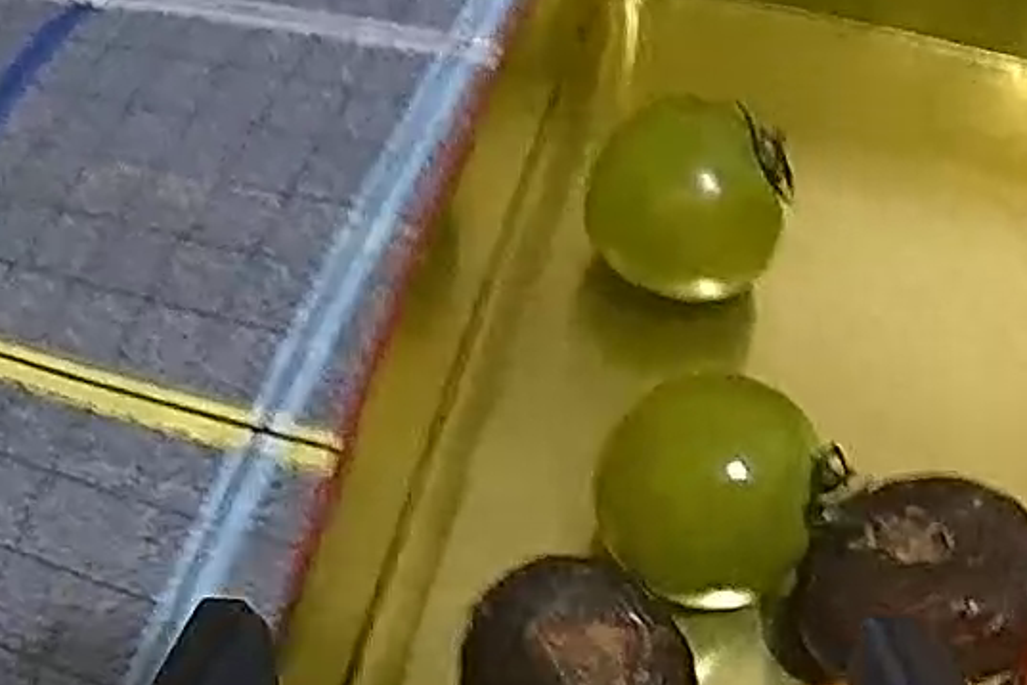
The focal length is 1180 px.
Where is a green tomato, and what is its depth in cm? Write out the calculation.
Location: (683, 201)
Edges: (659, 293), (712, 99)
Size in the image = sqrt((712 - 659)^2 + (293 - 99)^2) = 201 px
Physical size ≈ 3.7 cm
Distance = focal length * physical size / size in the image = 1180 * 3.7 / 201 = 21.7 cm
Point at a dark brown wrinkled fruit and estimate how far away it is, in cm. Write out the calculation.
Location: (576, 666)
Edges: (461, 673), (693, 673)
Size in the image = 693 - 461 = 232 px
Physical size ≈ 3.3 cm
Distance = focal length * physical size / size in the image = 1180 * 3.3 / 232 = 16.8 cm
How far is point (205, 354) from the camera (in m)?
0.217
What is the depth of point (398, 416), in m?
0.170
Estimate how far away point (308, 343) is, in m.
0.218
